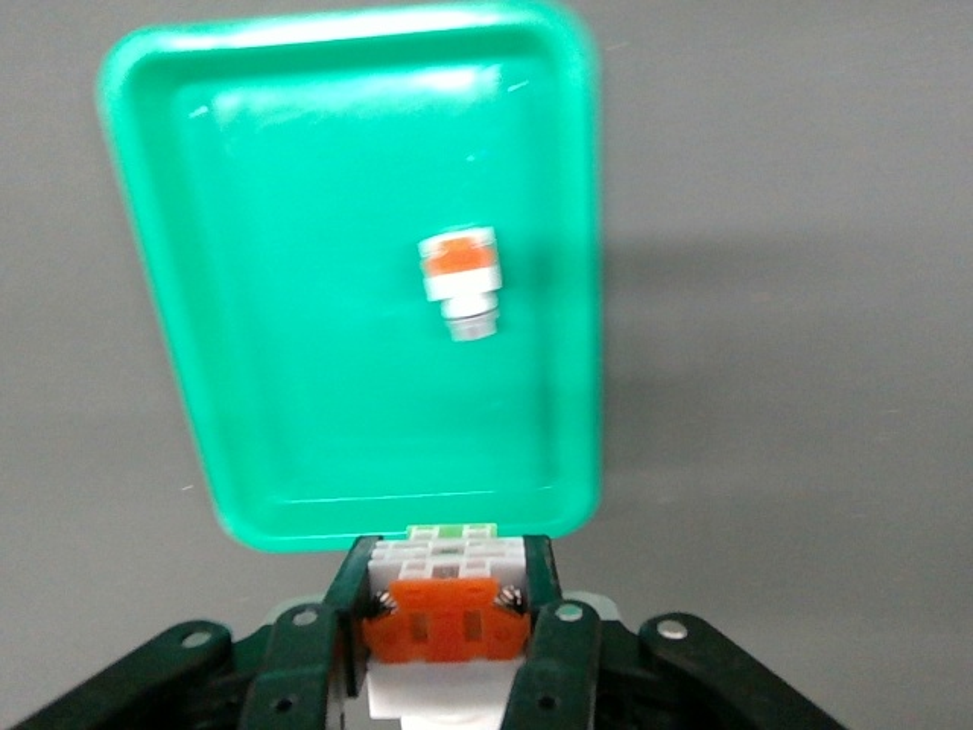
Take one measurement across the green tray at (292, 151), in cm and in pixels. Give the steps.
Actual size: about 26.8 cm
Opposite edges: (153, 291), (597, 263)
Size in pixels = sqrt((597 - 153)^2 + (291 - 263)^2) = 445 px
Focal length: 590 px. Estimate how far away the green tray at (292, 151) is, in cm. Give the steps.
Depth = focal length * actual size / size in pixels = 590 * 26.8 / 445 = 35.5 cm
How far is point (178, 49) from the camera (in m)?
0.31
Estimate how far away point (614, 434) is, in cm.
41.8
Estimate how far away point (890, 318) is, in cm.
38.4
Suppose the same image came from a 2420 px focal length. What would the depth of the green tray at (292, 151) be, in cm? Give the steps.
Depth = focal length * actual size / size in pixels = 2420 * 26.8 / 445 = 145.7 cm
